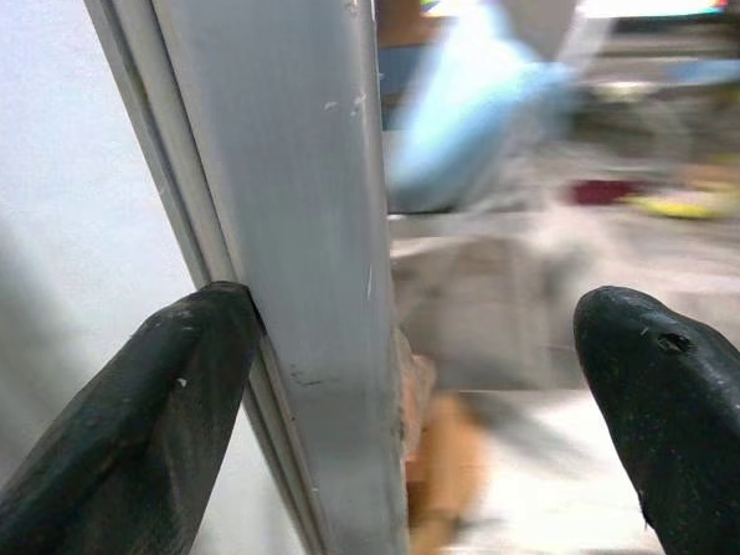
Find the depth of the spot at x=318, y=138. Answer in a sentence.
It's about 0.080 m away.

Find the depth of the spot at x=731, y=441. Answer in a sentence.
It's about 0.060 m away.

Find the depth of the spot at x=270, y=142. Answer in a sentence.
It's about 0.079 m away.

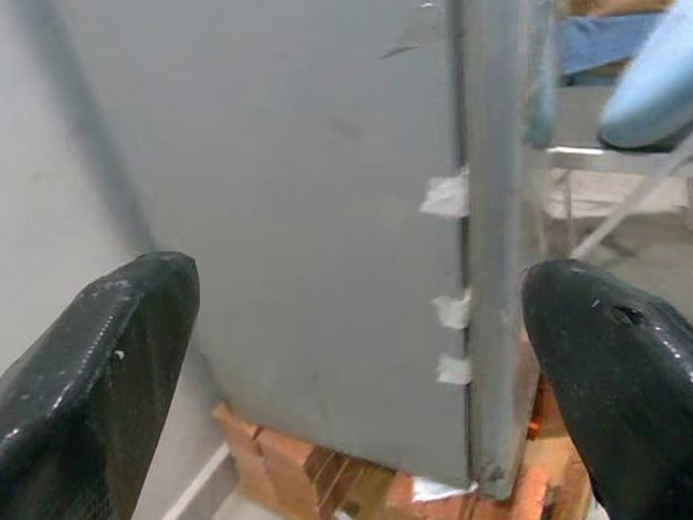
Find the depth of the spot at x=140, y=334. Answer in a sentence.
It's about 0.071 m away.

Find the depth of the spot at x=0, y=276. Answer in a sentence.
It's about 0.548 m away.

Find the depth of the spot at x=122, y=278. Answer in a sentence.
It's about 0.077 m away.

